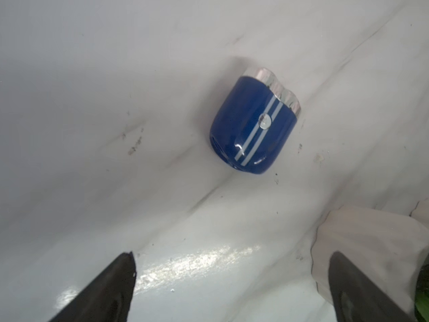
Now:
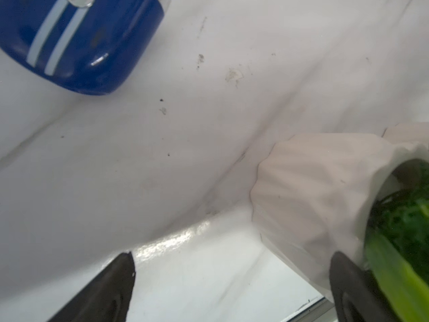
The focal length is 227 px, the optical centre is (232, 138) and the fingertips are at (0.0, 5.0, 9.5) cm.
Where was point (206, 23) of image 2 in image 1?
[304, 123]
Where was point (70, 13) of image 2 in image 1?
[259, 133]
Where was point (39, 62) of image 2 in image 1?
[240, 159]
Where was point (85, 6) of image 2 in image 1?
[266, 128]
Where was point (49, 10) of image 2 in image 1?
[250, 132]
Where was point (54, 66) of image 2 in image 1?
[247, 162]
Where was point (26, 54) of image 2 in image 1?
[235, 155]
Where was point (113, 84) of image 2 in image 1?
[263, 169]
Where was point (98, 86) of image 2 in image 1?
[259, 170]
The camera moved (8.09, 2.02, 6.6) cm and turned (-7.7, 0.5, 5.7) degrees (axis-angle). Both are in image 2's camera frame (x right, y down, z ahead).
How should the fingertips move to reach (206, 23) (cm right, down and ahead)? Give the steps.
Same point in image 1: (304, 123)
Lens distortion: small
With the camera's turn undone = (304, 123) rotated by (7.7, -0.5, -5.7) degrees = (300, 85)
Disparity in x = 300 - 206 = 94 px
Pixels from centre = 300 - 232 = 68 px
Depth = (focal length · move right - pixels from centre · move ahead) / disparity = (227 · 8.09 - 68 · 6.6) / 94 = (1836.43 - 448.8) / 94 = 1387.63 / 94 = 14.8 cm
Right of the camera ≈ -1.7 cm
Down from the camera ≈ -7.0 cm
From the fingertips = (right, down, depth) - fingertips = (-1.7, -7.0, 14.8) - (0.0, 5.0, 9.5) = (-1.7, -12.0, 5.3) cm
Would the fingertips close on that exact spot? no
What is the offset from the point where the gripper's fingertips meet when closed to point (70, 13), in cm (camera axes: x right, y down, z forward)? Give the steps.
Same point in image 1: (259, 133)
Lens distortion: small
With the camera's turn undone = (259, 133) rotated by (7.7, -0.5, -5.7) degrees = (255, 100)
Disparity in x = 255 - 70 = 185 px
Pixels from centre = 255 - 232 = 23 px
Depth = (focal length · move right - pixels from centre · move ahead) / disparity = (227 · 8.09 - 23 · 6.6) / 185 = (1836.43 - 151.8) / 185 = 1684.63 / 185 = 9.1 cm
Right of the camera ≈ -6.6 cm
Down from the camera ≈ -4.7 cm
From the fingertips = (right, down, depth) - fingertips = (-6.6, -4.7, 9.1) - (0.0, 5.0, 9.5) = (-6.6, -9.7, -0.4) cm
Would the fingertips close on that exact spot? no
